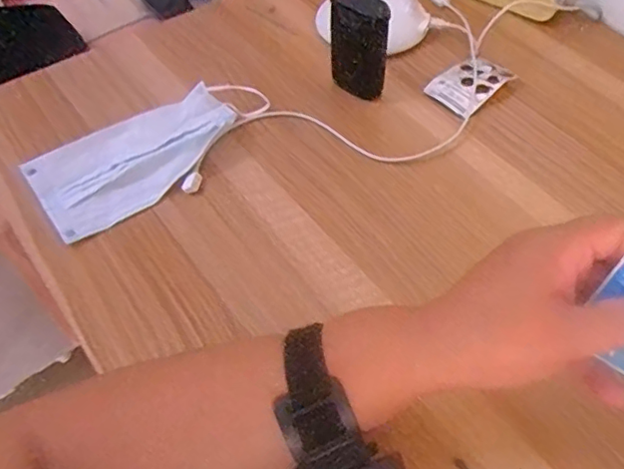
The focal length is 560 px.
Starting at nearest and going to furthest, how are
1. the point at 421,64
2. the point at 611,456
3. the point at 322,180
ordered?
the point at 611,456 → the point at 322,180 → the point at 421,64

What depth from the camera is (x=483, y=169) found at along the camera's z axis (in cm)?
47.2

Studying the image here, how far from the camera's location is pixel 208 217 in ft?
1.47

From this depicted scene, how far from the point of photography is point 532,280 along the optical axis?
0.869ft

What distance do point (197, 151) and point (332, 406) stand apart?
0.28 m

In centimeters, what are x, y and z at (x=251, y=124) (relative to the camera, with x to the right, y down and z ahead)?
(-5.3, -9.8, 50.5)

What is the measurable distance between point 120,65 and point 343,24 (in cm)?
22.6

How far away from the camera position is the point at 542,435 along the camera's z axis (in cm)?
34.6

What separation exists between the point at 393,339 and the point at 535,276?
2.99 inches

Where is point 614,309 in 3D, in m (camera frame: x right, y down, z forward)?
(0.145, 0.036, 0.261)

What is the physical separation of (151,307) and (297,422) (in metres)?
0.17

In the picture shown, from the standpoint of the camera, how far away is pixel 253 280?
41.8 centimetres

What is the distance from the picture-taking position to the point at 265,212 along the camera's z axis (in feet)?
1.48

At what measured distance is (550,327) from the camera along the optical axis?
259mm

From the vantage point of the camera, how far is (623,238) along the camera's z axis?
0.27m

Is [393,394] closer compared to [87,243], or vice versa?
[393,394]

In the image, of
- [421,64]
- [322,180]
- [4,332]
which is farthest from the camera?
[4,332]

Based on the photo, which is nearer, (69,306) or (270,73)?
(69,306)

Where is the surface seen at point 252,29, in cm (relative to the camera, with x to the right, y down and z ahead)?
(-6.2, -21.6, 60.2)

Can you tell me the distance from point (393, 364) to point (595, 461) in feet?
0.55

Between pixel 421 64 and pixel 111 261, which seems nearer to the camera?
pixel 111 261

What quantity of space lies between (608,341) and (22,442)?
28.5 cm

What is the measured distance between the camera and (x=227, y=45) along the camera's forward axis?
0.59 metres
